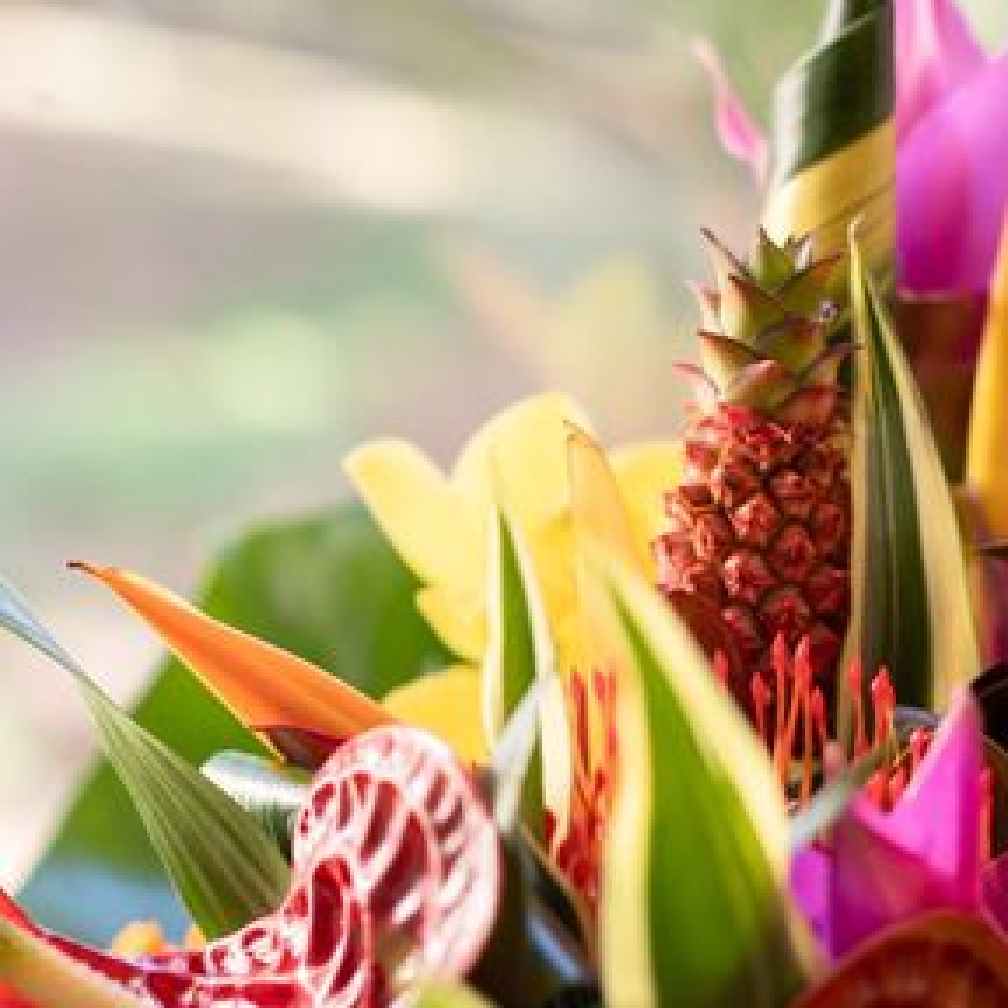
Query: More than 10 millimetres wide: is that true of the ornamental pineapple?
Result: yes
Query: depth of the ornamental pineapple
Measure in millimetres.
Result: roughly 838 millimetres
